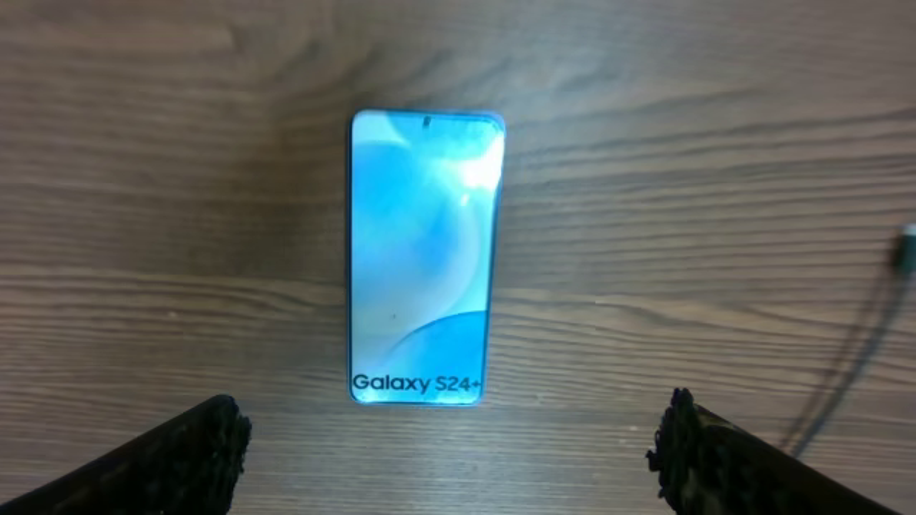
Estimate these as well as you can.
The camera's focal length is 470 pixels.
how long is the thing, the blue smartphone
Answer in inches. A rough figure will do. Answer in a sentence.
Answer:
The overall length of the blue smartphone works out to 6 inches.
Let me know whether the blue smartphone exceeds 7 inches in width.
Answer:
no
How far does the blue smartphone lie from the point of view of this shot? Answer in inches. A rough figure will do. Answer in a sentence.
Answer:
The depth of the blue smartphone is 9 inches.
